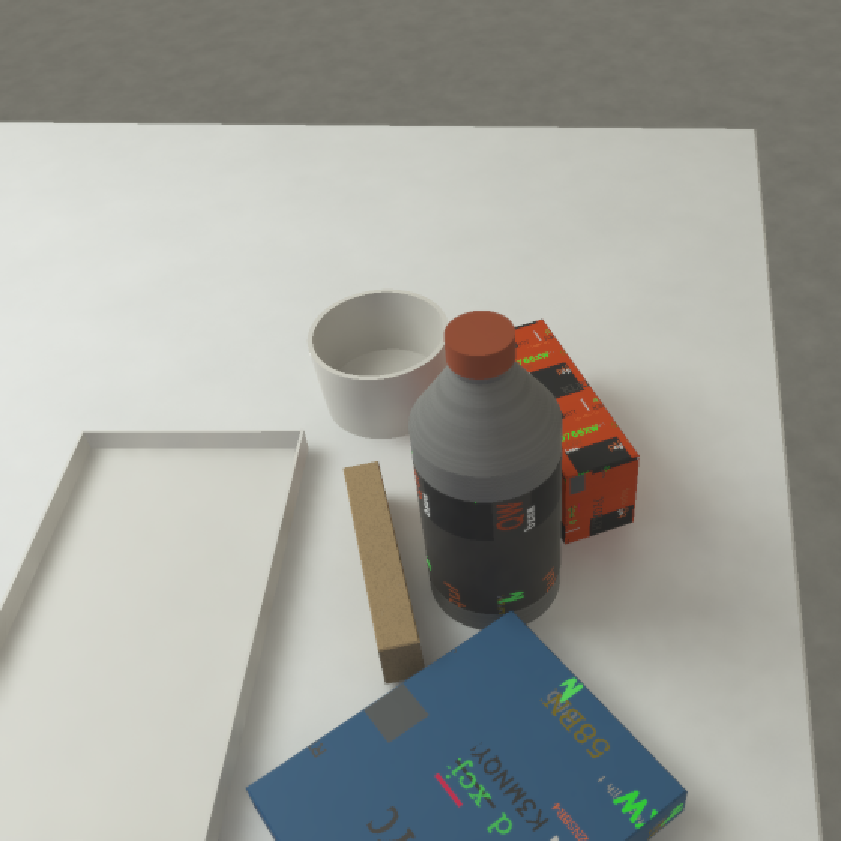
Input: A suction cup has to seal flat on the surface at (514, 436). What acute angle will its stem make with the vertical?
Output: 57 degrees.
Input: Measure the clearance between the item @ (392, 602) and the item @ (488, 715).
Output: 0.007 meters.
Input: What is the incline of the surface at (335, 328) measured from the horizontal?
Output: 86 degrees.
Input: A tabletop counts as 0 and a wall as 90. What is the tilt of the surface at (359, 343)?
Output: 85 degrees.
